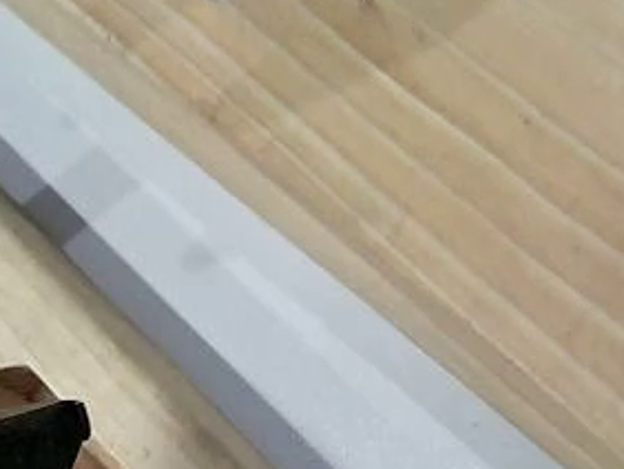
Would you say the spot at pixel (224, 240) sits under 26 centimeters away from the camera? (Y/N) Answer: Y
closest to cam between the spot at pixel (102, 173) and the spot at pixel (366, 436)? Answer: The nearer one is the spot at pixel (366, 436).
Estimate the real-world distance between the spot at pixel (366, 436) and the spot at pixel (578, 94). Report lengths in centimeters. Answer: That's roughly 7.3 centimeters.
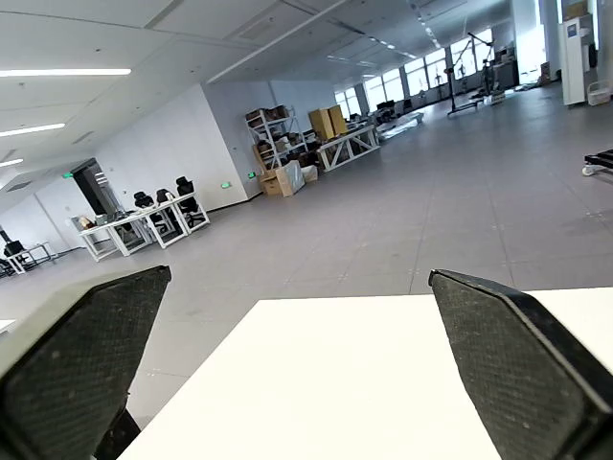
Would you say the spot at pixel (514, 429) sits under 2.7 centimeters away from the camera? (Y/N) Answer: N
closest to cam between the spot at pixel (304, 328) and the spot at pixel (347, 367)? Answer: The nearer one is the spot at pixel (347, 367).
Estimate the real-world distance between the spot at pixel (304, 328) and the spot at pixel (514, 429). Report lengths in centimeters. Answer: That's roughly 41.5 centimeters.
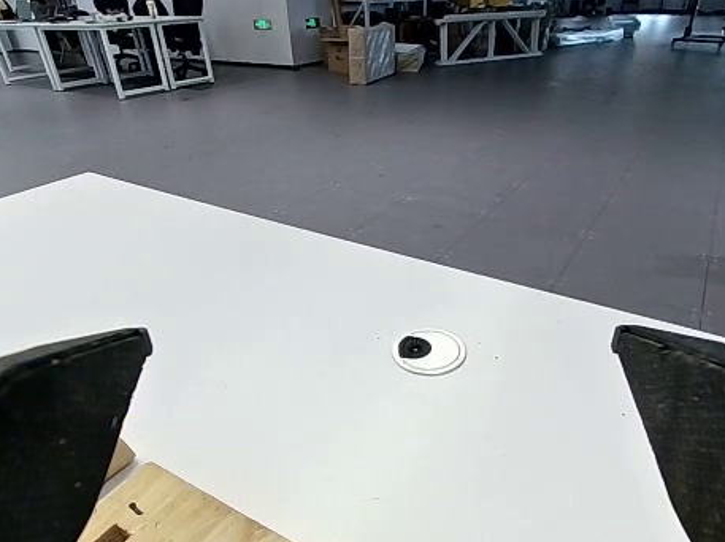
Would you say the spot at pixel (103, 311) sits under 80 centimeters away from the camera? (Y/N) Answer: Y
closest to cam between the spot at pixel (322, 528) and the spot at pixel (435, 312)? Answer: The nearer one is the spot at pixel (322, 528).
Estimate the real-world distance between the spot at pixel (45, 309) and the spot at pixel (322, 528). Report lengths in centimeters. Answer: That's roughly 36.6 centimeters.
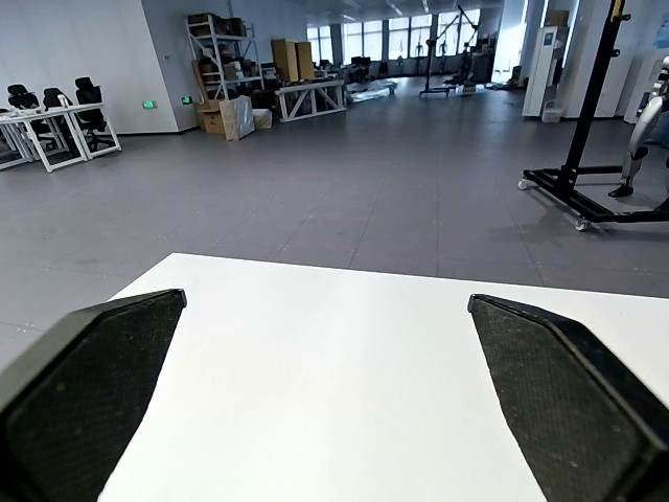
Would you say the spot at pixel (141, 374) sits under 5.2 centimeters away from the camera? (Y/N) Answer: N
closest to cam between the spot at pixel (414, 317) and the spot at pixel (416, 450)? Answer: The nearer one is the spot at pixel (416, 450).
Estimate the real-world distance between the spot at pixel (243, 321) and the spot at pixel (414, 317). Report lengths in centimeters. Answer: That's roughly 20.6 centimeters.
